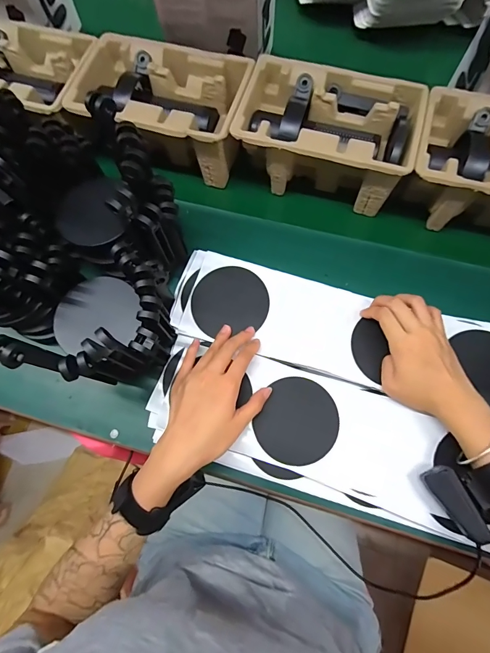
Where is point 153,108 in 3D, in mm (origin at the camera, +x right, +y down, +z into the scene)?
(-118, -280, 462)

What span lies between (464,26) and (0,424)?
1448 millimetres

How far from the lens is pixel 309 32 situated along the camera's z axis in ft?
2.20

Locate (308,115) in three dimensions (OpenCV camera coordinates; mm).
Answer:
(87, -288, 489)

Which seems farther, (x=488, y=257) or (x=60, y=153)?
(x=488, y=257)

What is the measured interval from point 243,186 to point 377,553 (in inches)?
40.17

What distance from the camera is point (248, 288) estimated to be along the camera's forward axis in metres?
0.45

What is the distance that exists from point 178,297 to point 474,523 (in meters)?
0.39

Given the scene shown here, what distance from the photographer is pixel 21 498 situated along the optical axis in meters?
1.10

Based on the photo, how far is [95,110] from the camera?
1.166 feet

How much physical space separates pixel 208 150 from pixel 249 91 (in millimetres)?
91

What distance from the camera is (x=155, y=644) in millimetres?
234

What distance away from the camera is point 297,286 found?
1.494 ft

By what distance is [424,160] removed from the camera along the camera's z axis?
1.385 feet

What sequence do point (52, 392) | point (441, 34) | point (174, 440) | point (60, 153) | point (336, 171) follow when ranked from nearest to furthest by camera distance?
point (174, 440)
point (60, 153)
point (52, 392)
point (336, 171)
point (441, 34)

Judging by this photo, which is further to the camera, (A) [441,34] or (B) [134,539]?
(A) [441,34]

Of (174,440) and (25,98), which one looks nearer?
(174,440)

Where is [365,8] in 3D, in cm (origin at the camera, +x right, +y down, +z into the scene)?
(21.0, -55.4, 62.5)

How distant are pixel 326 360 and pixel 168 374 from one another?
19.2cm

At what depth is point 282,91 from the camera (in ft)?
1.64

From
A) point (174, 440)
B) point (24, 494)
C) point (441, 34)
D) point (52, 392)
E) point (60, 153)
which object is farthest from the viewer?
point (24, 494)

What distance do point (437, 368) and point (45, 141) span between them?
48.8 centimetres

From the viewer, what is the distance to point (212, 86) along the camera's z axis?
0.48m
